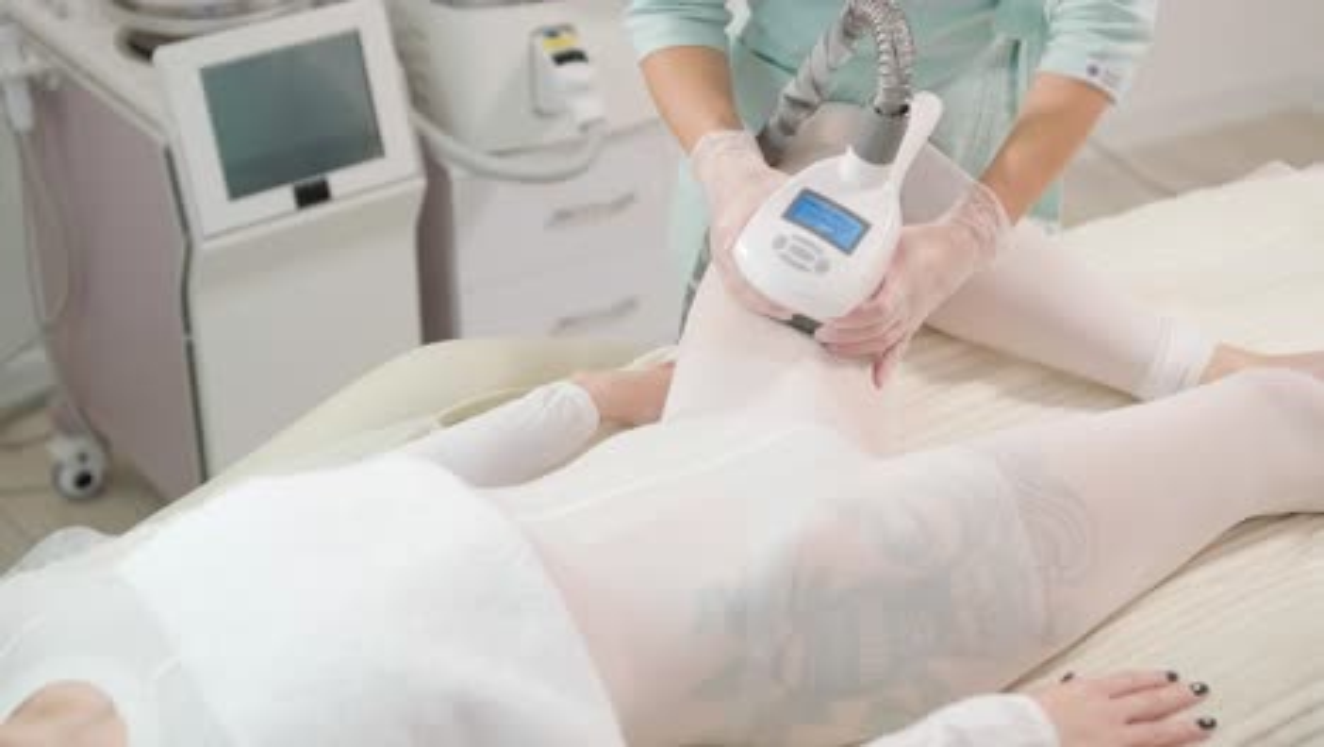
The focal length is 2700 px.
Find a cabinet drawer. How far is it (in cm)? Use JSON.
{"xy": [567, 213], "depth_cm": 344.1}
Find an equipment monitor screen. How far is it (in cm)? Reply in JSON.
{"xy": [292, 114], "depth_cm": 316.3}
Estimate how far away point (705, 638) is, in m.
2.29
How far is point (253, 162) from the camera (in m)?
3.13
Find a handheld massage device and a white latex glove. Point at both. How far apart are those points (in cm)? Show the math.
Handheld massage device: pixel (833, 227), depth ~ 241.3 cm
White latex glove: pixel (920, 281), depth ~ 248.8 cm
Gap in the image plane ~ 9.7 cm
Depth gap = 248.8 - 241.3 = 7.5 cm
Straight-line distance = sqrt(gap in the image plane**2 + depth gap**2) = sqrt(9.7**2 + 7.5**2) = 12.3 cm
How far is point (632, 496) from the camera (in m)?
2.34
